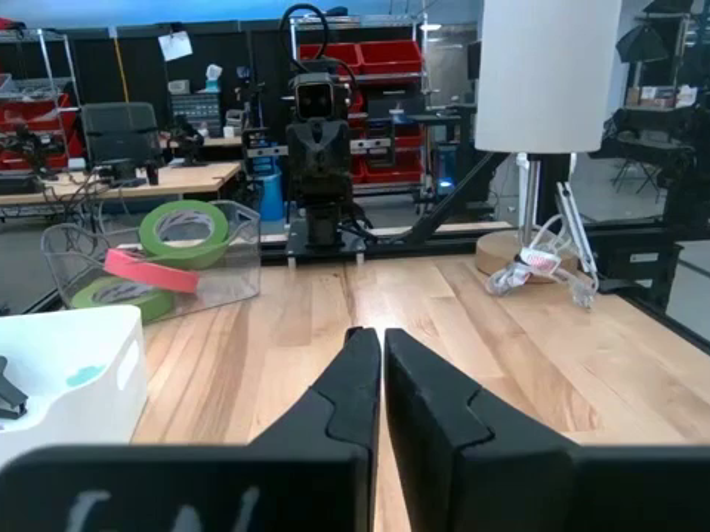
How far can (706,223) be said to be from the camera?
80.1cm

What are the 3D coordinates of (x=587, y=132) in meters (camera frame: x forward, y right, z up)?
(0.583, 0.280, 0.161)

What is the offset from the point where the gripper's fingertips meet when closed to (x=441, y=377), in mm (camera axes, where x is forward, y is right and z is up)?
(-30, 8, 2)

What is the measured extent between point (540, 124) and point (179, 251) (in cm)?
47.8

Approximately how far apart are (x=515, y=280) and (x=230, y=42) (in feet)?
15.402

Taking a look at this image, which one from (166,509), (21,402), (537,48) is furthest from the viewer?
(537,48)

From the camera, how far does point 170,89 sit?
4551 mm

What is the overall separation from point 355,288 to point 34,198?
71.77 inches

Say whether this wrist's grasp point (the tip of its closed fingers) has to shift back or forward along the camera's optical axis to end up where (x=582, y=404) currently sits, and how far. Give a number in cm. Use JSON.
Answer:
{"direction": "forward", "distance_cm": 29.1}

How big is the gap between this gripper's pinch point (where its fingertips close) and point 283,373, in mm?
370

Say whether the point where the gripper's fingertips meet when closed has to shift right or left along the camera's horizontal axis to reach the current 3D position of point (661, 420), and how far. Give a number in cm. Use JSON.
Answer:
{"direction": "right", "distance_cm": 23.3}

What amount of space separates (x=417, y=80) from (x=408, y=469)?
482.8cm

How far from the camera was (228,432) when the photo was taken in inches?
14.95

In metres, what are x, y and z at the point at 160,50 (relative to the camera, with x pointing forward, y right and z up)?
(4.479, -1.853, 2.046)

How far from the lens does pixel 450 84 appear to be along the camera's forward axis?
463.6 cm

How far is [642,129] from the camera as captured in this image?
90.7 cm

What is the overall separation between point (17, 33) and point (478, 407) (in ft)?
18.192

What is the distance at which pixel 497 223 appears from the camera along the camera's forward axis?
909 mm

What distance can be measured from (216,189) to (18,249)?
9.794ft

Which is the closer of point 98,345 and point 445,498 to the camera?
point 445,498

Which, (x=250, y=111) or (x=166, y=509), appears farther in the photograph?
(x=250, y=111)

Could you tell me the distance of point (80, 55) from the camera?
4.365m

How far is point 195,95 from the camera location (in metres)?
4.593

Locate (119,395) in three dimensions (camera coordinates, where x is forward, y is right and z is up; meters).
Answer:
(0.343, -0.173, -0.095)

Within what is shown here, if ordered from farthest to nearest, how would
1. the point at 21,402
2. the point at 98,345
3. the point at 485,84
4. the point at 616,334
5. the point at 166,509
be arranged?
the point at 485,84, the point at 616,334, the point at 98,345, the point at 21,402, the point at 166,509

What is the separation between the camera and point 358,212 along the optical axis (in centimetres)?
85.1

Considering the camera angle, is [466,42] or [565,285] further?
[466,42]
